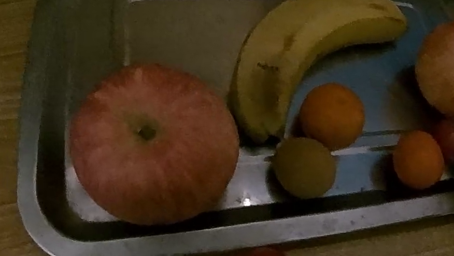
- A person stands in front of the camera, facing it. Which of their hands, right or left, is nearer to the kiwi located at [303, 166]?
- Left
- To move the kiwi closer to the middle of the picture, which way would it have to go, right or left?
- Left
